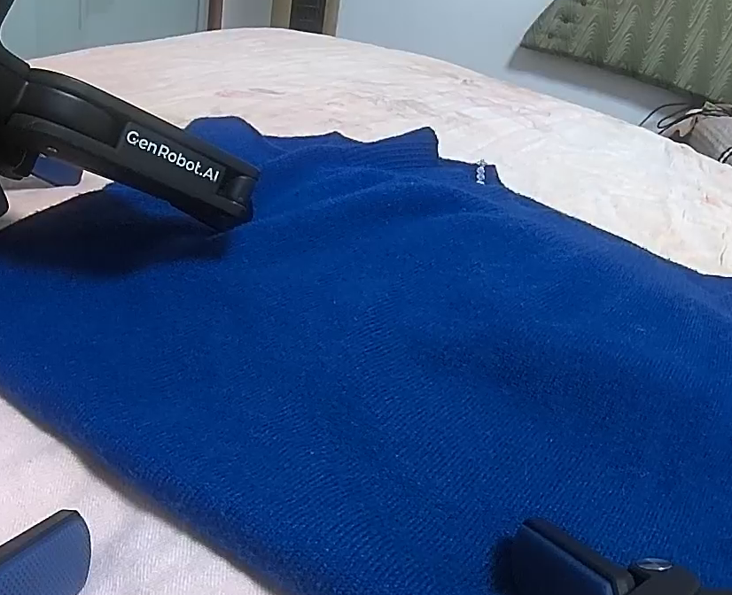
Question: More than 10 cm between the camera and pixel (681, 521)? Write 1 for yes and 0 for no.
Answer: 1

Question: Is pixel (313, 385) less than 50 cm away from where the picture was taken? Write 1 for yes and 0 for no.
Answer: 1

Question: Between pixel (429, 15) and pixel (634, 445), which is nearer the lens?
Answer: Pixel (634, 445), I think.

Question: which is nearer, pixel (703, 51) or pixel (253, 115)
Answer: pixel (253, 115)

